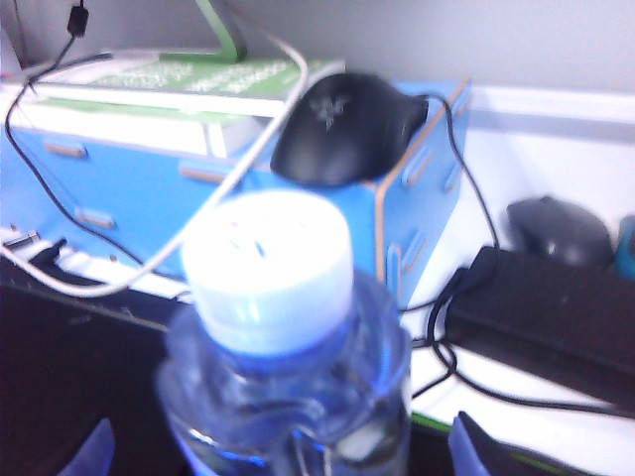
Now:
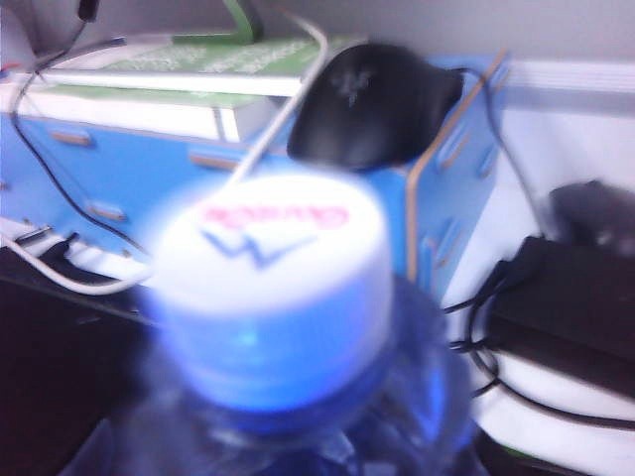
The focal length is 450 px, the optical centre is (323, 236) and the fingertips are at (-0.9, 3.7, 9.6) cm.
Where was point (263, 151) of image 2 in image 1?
[248, 167]
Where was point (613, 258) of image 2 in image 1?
[557, 265]
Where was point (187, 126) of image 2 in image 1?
[176, 142]
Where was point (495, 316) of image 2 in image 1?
[452, 316]
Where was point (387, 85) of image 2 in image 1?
[359, 112]
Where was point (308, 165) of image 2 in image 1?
[290, 181]
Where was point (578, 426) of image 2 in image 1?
[521, 410]
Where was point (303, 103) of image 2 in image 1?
[285, 125]
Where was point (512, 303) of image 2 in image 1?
[467, 304]
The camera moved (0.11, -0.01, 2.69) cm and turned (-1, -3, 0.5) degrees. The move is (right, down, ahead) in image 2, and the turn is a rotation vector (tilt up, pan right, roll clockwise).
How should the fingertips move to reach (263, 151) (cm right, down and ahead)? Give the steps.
In image 1: (248, 167)
Lens distortion: small
With the camera's turn undone = (248, 167) rotated by (1, 3, -0.5) degrees = (271, 160)
Parallax in y = 160 − 151 = 9 px, too small to triangulate
Depth ≈ 22.9 cm
Right of the camera = (x − centre x) × depth / focal length = (263 − 323) × 22.9 / 450 = -3.1 cm
Down from the camera = (y − centre y) × depth / focal length = (151 − 236) × 22.9 / 450 = -4.3 cm
From the fingertips = (right, down, depth) − fingertips = (-3.1, -4.3, 22.9) − (-0.9, 3.7, 9.6) = (-2.2, -8.0, 13.3) cm
Would closing now pinch that exact spot? no
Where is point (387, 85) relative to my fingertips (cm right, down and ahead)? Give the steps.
In image 1: (359, 112)
Lens distortion: small
With the camera's turn undone = (359, 112) rotated by (1, 3, -0.5) degrees = (382, 102)
Parallax in y = 102 − 85 = 17 px
Pixels from centre = 102 − 236 = -134 px
Depth = (focal length × move down − pixels from centre × move ahead) / parallax = (450 × (-0.01) − (-134) × 2.69) / 17 = (-4.5 − (-360.46)) / 17 = 355.96 / 17 = 20.9 cm
Right of the camera = (x − centre x) × depth / focal length = (387 − 323) × 20.9 / 450 = 3.0 cm
Down from the camera = (y − centre y) × depth / focal length = (85 − 236) × 20.9 / 450 = -7.0 cm
From the fingertips = (right, down, depth) − fingertips = (3.0, -7.0, 20.9) − (-0.9, 3.7, 9.6) = (3.9, -10.7, 11.3) cm
Would closing now pinch that exact spot? no
